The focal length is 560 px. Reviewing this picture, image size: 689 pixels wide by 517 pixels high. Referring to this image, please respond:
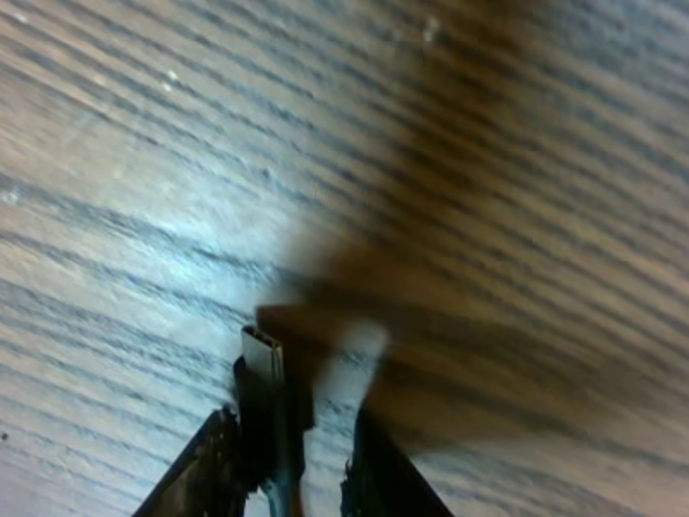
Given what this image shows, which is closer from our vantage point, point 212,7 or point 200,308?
point 212,7

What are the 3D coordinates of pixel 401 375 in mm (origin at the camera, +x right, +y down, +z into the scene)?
(9, 18, 89)

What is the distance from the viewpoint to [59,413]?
0.108 meters

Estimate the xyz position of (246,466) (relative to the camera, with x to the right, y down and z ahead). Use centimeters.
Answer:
(-1.8, 3.8, 10.4)

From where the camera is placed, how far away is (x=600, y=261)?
75mm

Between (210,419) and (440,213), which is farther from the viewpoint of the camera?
(210,419)

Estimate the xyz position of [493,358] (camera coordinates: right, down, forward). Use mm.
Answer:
(22, 15, 85)

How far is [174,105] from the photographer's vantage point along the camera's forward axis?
2.89 inches

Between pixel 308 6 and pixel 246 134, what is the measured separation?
1.8cm

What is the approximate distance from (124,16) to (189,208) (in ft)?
0.089

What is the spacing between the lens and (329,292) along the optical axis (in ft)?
0.276

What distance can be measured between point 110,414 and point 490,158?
0.276 ft

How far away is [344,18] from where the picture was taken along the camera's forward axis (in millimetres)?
65

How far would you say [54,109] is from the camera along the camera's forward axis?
0.076m

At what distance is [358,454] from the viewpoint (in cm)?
9.3

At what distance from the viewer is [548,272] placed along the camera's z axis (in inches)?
3.03

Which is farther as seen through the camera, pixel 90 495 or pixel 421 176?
pixel 90 495

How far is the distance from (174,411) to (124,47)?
0.064 metres

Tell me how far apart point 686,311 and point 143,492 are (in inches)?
4.12

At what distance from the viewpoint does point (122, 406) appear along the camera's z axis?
0.104 metres

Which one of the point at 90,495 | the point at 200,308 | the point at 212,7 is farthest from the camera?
the point at 90,495

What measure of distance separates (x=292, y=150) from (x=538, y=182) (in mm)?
32

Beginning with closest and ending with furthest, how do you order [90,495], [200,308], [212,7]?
[212,7] < [200,308] < [90,495]
